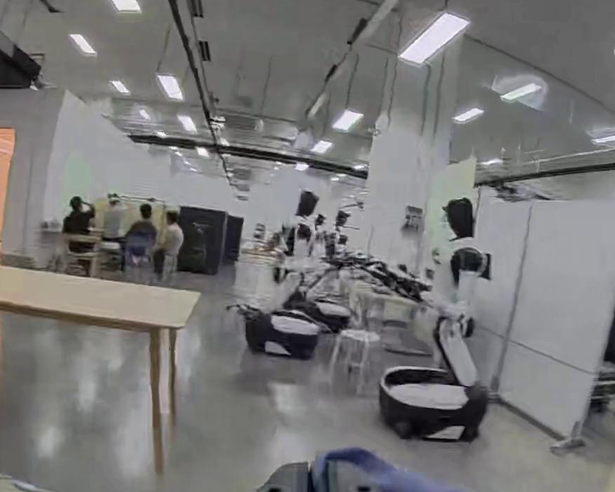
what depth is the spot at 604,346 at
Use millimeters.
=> Roughly 2144 mm from the viewpoint.
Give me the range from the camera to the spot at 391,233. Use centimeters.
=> Looks like 579.5 cm.
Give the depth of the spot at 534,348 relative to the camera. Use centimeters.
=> 276.0 cm or so.
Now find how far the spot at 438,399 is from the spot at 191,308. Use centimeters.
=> Close to 155.6 cm.
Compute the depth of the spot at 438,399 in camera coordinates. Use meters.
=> Roughly 2.223 m.
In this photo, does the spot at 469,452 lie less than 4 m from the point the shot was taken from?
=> yes
